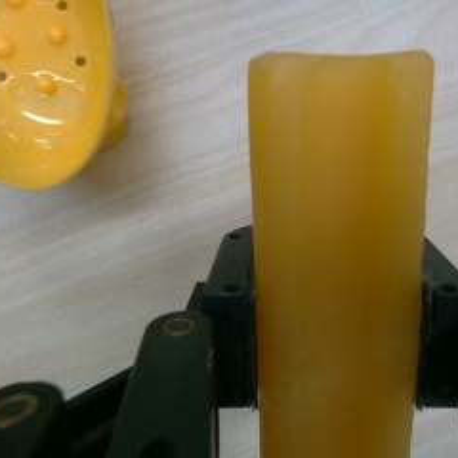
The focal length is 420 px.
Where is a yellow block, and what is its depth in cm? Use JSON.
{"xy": [340, 109], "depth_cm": 6.7}
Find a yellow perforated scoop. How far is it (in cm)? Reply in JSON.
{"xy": [0, 65], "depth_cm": 16.5}
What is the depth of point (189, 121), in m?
0.203
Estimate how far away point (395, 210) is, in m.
0.073
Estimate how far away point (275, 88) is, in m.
0.069
